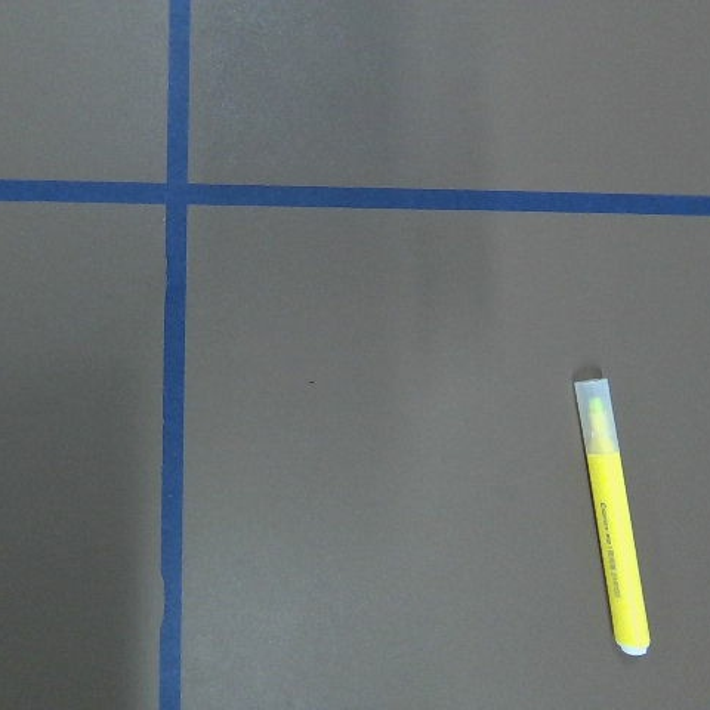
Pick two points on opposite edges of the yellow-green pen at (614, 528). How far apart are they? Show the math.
Actual size: about 13.8 cm
Edges: (590, 380), (635, 656)
Size in the image = sqrt((635 - 590)^2 + (656 - 380)^2) = 280 px
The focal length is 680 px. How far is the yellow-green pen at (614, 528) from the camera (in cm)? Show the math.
Distance from the camera = focal length * actual size / size in the image = 680 * 13.8 / 280 = 33.5 cm
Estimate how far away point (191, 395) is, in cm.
32.7
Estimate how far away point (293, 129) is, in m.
0.332
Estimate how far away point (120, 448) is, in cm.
32.4
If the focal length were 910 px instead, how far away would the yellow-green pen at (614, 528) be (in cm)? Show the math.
Distance from the camera = focal length * actual size / size in the image = 910 * 13.8 / 280 = 44.9 cm
